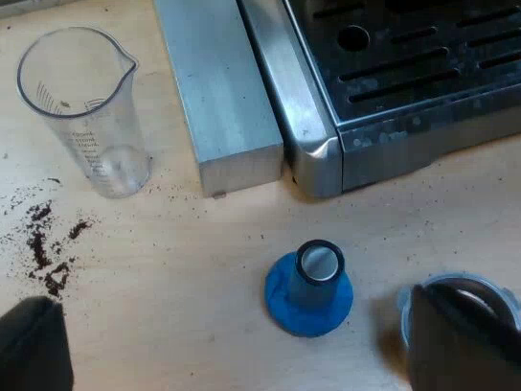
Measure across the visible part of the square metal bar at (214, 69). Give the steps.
Real span ≈ 5.0 cm
Edges: (174, 80), (254, 59)
Span in the image = √((254 - 174)² + (80 - 59)²) = 83 px
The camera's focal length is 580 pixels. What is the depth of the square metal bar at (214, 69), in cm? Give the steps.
Depth = focal length · real span / span in the image = 580 · 5.0 / 83 = 34.9 cm
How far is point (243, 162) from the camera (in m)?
0.339
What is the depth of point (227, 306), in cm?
34.5
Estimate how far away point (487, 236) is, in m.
0.356
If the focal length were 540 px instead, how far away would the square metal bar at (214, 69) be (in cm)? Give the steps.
Depth = focal length · real span / span in the image = 540 · 5.0 / 83 = 32.5 cm
